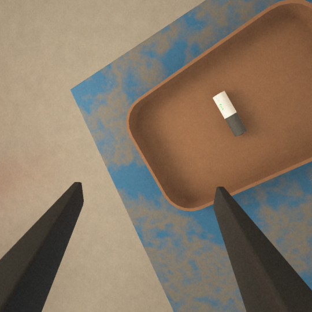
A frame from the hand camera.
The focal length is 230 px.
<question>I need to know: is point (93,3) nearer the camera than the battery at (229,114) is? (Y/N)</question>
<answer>N.</answer>
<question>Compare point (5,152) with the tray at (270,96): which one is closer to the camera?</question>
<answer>The tray at (270,96).</answer>
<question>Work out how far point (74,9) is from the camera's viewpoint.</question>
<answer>110.0 centimetres.</answer>
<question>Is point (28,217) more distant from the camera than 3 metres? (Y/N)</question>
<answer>N.</answer>
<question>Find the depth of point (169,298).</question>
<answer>42.6 centimetres.</answer>
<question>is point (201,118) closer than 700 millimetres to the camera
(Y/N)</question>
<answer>Y.</answer>
